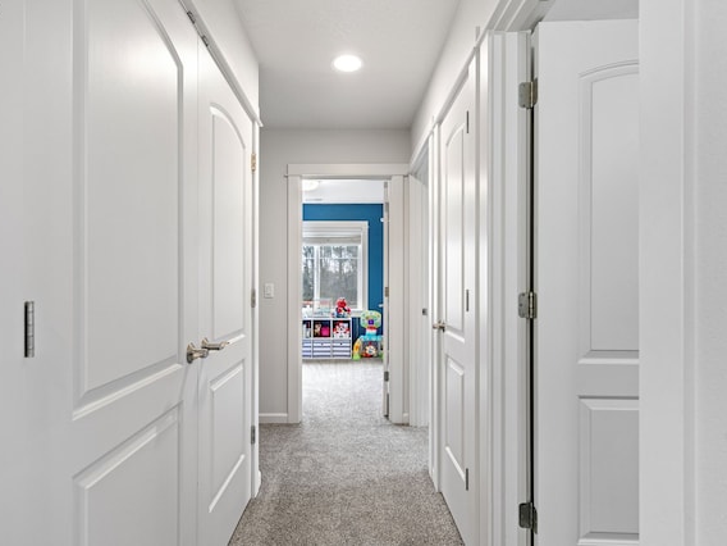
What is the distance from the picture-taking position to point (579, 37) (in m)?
1.55

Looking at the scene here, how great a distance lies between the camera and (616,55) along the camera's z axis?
61.0 inches

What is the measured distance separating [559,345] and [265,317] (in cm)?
269

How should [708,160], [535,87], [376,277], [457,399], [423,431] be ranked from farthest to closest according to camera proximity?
[376,277] > [423,431] > [457,399] > [535,87] > [708,160]

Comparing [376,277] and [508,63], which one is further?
[376,277]

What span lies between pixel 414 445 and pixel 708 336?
2.93m

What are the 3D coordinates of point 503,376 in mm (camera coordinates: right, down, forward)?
(472, 348, 1640)

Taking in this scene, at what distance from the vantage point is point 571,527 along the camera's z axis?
61.8 inches

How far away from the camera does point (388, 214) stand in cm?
394

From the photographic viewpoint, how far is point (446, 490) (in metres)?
2.46

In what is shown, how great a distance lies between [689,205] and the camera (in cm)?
66

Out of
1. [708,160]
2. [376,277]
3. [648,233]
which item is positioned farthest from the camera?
[376,277]

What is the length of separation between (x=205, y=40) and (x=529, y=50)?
1.14 metres

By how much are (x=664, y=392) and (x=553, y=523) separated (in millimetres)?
1091

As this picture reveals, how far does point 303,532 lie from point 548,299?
1.49m

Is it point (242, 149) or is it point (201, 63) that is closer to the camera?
point (201, 63)

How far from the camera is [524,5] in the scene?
147cm

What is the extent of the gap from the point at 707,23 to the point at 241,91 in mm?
1974

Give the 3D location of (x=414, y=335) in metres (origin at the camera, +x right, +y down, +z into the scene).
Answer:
(0.40, 0.49, 3.84)

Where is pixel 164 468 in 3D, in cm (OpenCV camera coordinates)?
(-57, 55, 136)

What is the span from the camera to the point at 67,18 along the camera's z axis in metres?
0.87

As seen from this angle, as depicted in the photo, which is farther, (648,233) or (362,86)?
(362,86)

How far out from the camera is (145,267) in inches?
47.8
